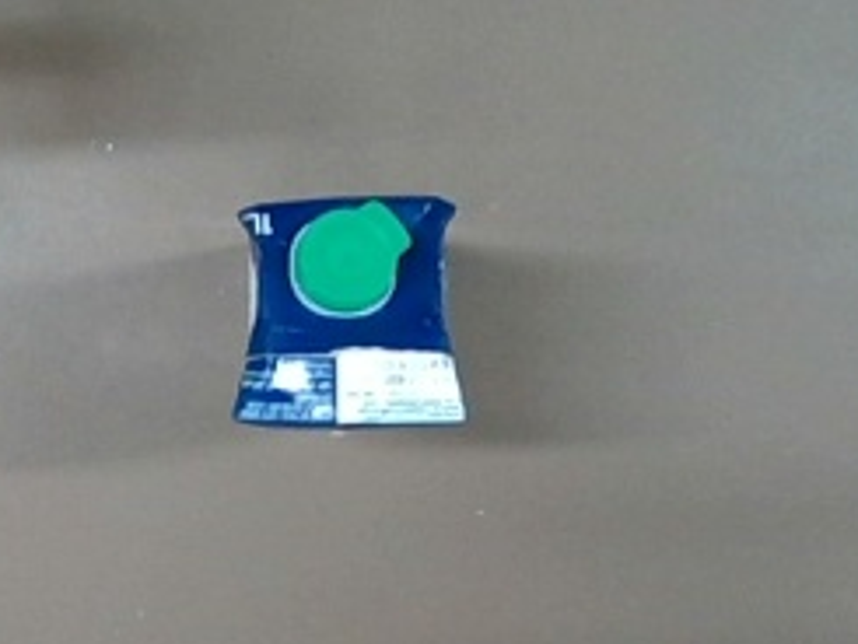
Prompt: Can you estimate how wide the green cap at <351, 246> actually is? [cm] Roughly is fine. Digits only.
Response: 3

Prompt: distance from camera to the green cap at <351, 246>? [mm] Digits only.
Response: 416

